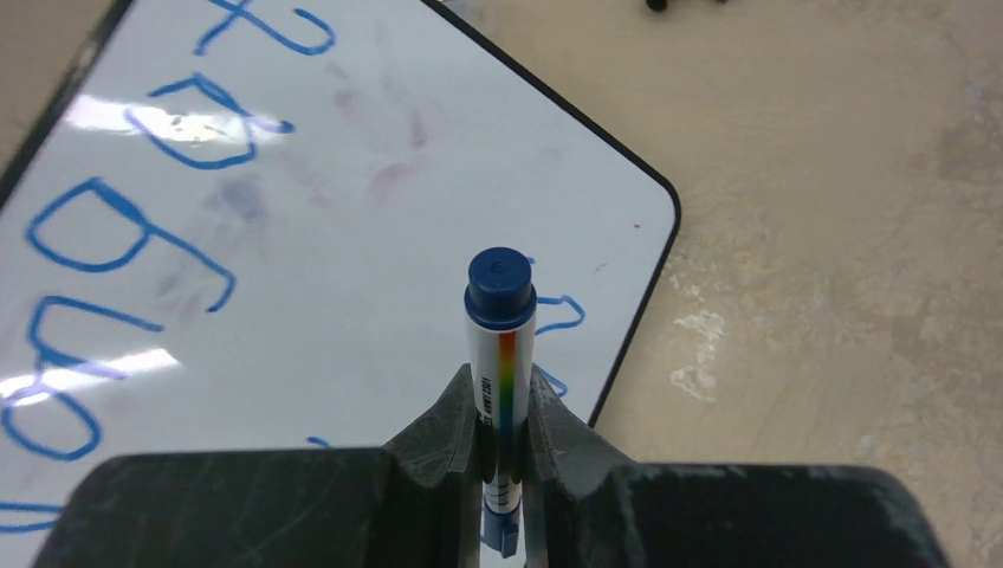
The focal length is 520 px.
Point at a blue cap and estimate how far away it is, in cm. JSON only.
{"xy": [499, 296], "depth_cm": 7.1}
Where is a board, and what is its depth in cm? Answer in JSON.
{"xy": [283, 154], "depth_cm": 23.0}
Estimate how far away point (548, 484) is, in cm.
6.7
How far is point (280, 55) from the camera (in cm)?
22.6
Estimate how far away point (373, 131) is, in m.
0.245
